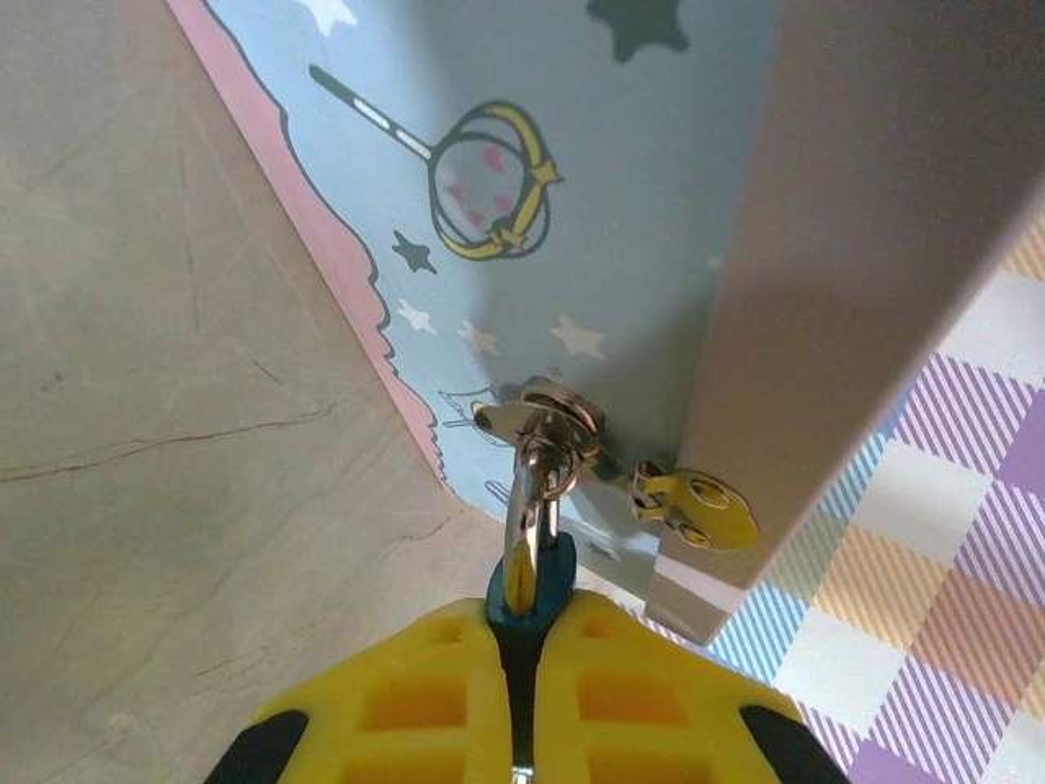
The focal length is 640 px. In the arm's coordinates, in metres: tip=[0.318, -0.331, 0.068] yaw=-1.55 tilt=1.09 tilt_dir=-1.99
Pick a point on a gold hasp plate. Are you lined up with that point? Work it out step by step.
Gold hasp plate: at (702, 510)
Spot straight below the gripper: (275, 499)
Error right in the image ≈ 0.016 m
Error up in the image ≈ 0.024 m
Image right, in the arm's axes = (cos(yaw), sin(yaw)) = (cos(-1.55), sin(-1.55)) = (0.021, -1.000)
Image up, in the arm's axes = (-sin(yaw), cos(yaw)) = (1.000, 0.021)
Move = error right × image right + error up × image up = 0.016 × (0.021, -1.000) + 0.024 × (1.000, 0.021) = (0.024, -0.015) m
Goal = tip + move = (0.318, -0.331) + (0.024, -0.015) = (0.342, -0.346) m
Distance to move = √(0.024² + (-0.015)²) = 0.028 m
Lined up (within 0.02 m)? 0.028 ≥ 0.02, so no
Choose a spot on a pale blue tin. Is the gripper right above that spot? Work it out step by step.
Pale blue tin: at (555, 196)
Spot straight below the gripper: (275, 499)
Error right in the image ≈ 0.011 m
Error up in the image ≈ 0.064 m
Image right, in the arm's axes = (cos(yaw), sin(yaw)) = (cos(-1.55), sin(-1.55)) = (0.021, -1.000)
Image up, in the arm's axes = (-sin(yaw), cos(yaw)) = (1.000, 0.021)
Move = error right × image right + error up × image up = 0.011 × (0.021, -1.000) + 0.064 × (1.000, 0.021) = (0.064, -0.010) m
Goal = tip + move = (0.318, -0.331) + (0.064, -0.010) = (0.382, -0.341) m
Distance to move = √(0.064² + (-0.010)²) = 0.065 m
Lined up (within 0.02 m)? 0.065 ≥ 0.02, so no
